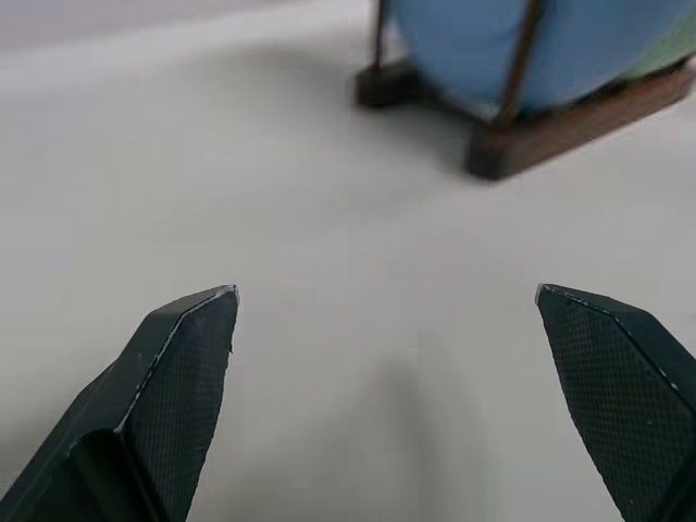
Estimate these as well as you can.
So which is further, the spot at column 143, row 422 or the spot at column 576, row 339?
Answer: the spot at column 576, row 339
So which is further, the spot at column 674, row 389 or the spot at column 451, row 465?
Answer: the spot at column 451, row 465
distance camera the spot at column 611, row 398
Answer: 7.5cm
